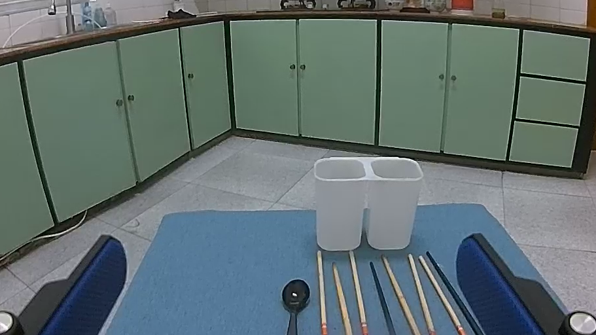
Prompt: For a two-finger grasp, how wide is the white two-compartment holder? Round it.
Response: 0.14 m

Prompt: Looking at this photo, what's the depth of the black spoon? Round it.
Response: 0.47 m

